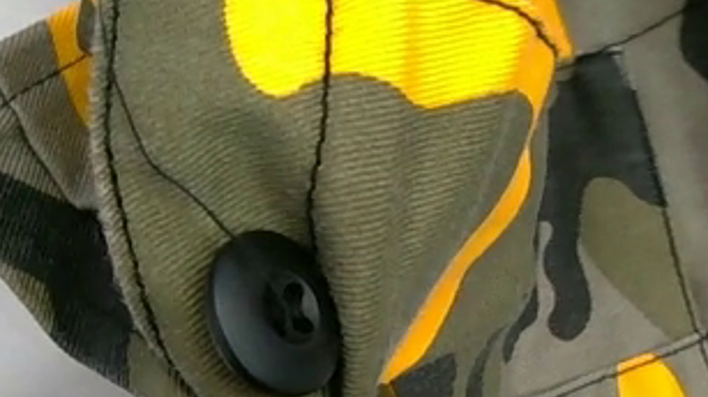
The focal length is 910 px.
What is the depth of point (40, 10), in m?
0.23
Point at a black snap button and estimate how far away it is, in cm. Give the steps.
Location: (270, 310)
Opposite edges: (247, 233), (293, 395)
Apparent span = √((293 − 247)² + (395 − 233)²) = 168 px
Actual span ≈ 1.8 cm
Depth = focal length × actual span / apparent span = 910 × 1.8 / 168 = 9.8 cm
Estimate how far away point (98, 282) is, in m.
0.12
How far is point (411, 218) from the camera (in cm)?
10.2
